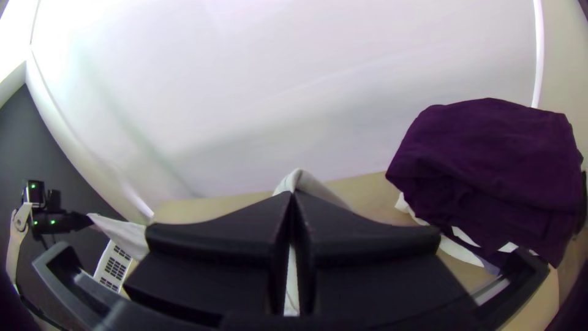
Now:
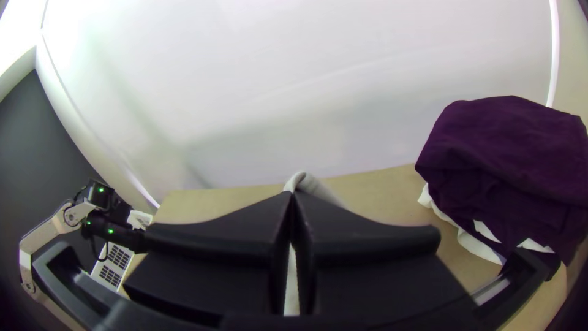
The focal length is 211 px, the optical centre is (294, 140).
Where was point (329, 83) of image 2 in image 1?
[305, 93]
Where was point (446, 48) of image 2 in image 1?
[423, 53]
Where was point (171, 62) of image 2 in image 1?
[155, 77]
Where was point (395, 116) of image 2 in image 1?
[374, 123]
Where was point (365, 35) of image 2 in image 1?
[339, 44]
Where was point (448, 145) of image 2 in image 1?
[417, 154]
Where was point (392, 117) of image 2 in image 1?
[371, 124]
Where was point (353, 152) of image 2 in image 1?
[333, 159]
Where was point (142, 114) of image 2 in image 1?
[130, 127]
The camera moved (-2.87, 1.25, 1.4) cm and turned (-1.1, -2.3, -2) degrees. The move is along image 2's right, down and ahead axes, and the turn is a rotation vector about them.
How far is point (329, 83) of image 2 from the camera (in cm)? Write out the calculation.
In image 1: (305, 93)
Lens distortion: small
Without the rotation = (305, 93) rotated by (1.1, 2.3, 2) degrees = (315, 89)
Shift in x = 315 - 329 = -14 px
Pixels from centre = 315 - 294 = 21 px
Depth = (focal length * move right - pixels from centre * move ahead) / shift = (211 * (-2.87) - 21 * 1.4) / (-14) = (-605.57 - 29.4) / (-14) = -634.97 / (-14) = 45.4 cm
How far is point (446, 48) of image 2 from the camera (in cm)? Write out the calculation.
In image 1: (423, 53)
Lens distortion: too large to triangulate
Estimated depth ≈ 32.6 cm
